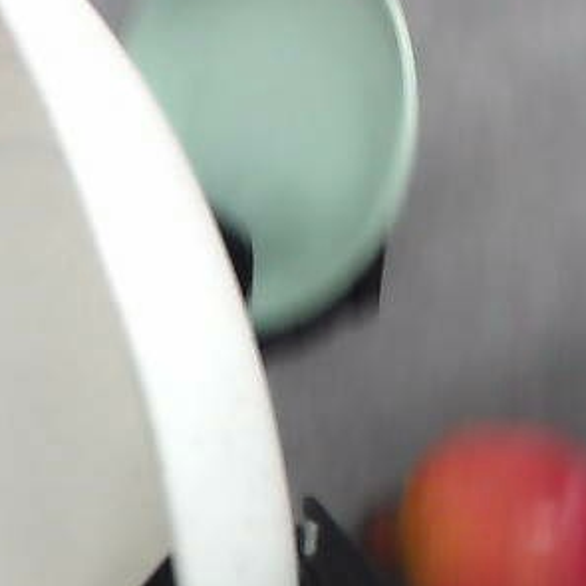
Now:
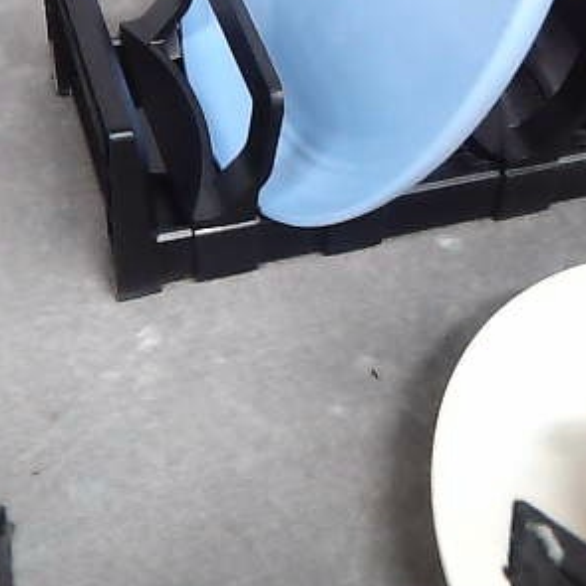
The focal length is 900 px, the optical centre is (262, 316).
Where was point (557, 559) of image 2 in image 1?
on the gripper
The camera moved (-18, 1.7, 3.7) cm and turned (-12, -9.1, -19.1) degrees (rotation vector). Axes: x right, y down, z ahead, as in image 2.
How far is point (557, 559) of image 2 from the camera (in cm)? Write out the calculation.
Match in image 1: it moves with the camera, so can't triangulate
Depth ≈ 10.9 cm
